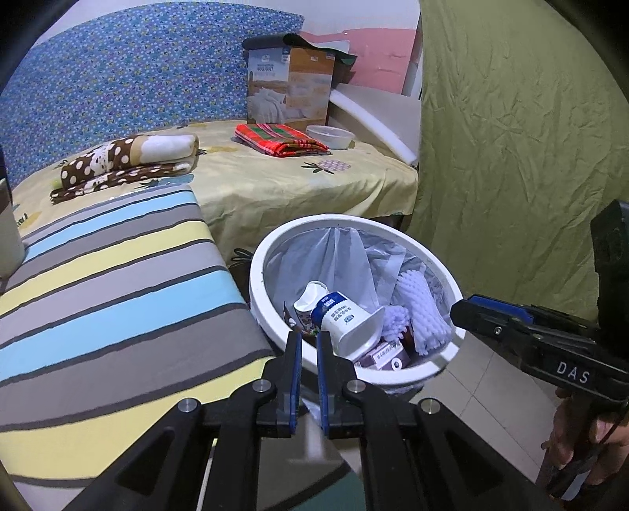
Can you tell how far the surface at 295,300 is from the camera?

Close to 32.5 centimetres.

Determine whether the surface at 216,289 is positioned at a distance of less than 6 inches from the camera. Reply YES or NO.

NO.

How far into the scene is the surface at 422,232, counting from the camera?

I'd say 96.8 centimetres.

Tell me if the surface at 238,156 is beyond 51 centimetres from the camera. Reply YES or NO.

YES.

